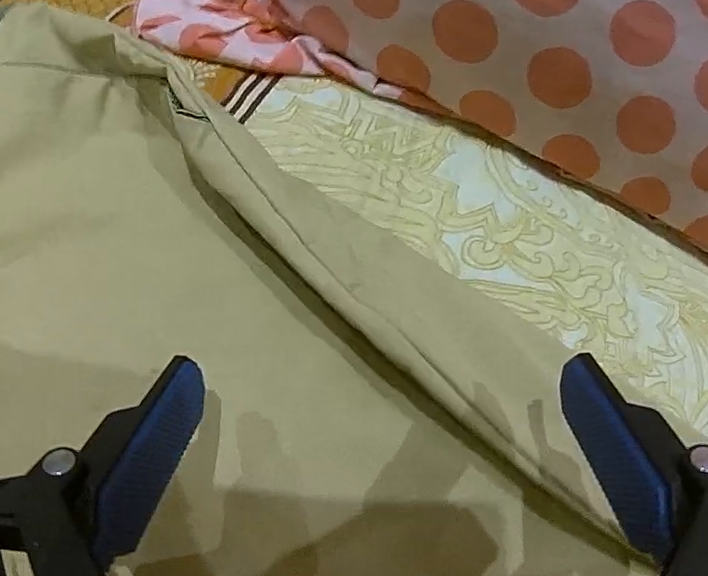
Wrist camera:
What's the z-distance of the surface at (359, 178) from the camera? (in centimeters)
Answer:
18.7 cm from the camera.
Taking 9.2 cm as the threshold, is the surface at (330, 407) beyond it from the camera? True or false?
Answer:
true
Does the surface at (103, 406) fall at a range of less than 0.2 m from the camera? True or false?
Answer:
true
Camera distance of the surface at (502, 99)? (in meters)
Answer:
Close to 0.189 m.
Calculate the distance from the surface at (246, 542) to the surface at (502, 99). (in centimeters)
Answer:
That's roughly 19.3 cm.
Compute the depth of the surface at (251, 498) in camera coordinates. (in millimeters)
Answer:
Approximately 121 mm.
